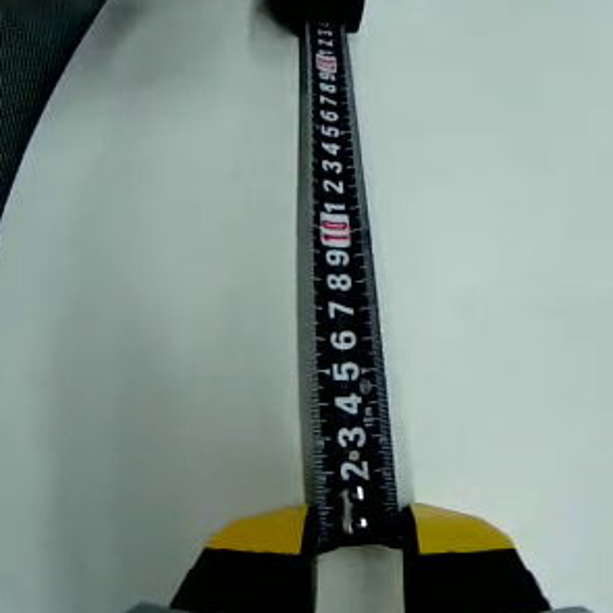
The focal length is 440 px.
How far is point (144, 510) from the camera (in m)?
0.125
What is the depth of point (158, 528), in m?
0.123
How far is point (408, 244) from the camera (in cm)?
16.4
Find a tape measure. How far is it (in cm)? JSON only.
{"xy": [348, 464], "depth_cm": 11.6}
